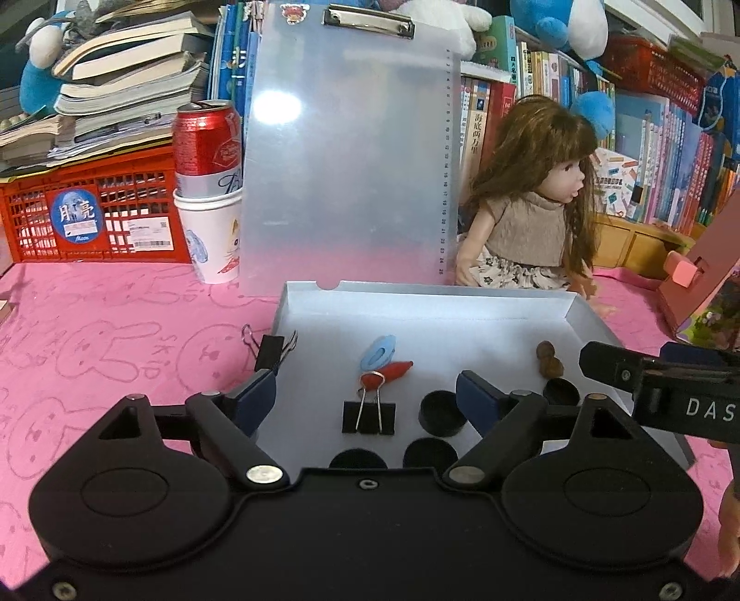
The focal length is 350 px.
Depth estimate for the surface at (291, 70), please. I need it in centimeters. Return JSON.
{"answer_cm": 29.6}

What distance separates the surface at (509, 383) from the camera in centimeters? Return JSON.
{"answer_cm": 25.5}

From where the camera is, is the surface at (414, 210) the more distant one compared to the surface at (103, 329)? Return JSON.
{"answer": true}

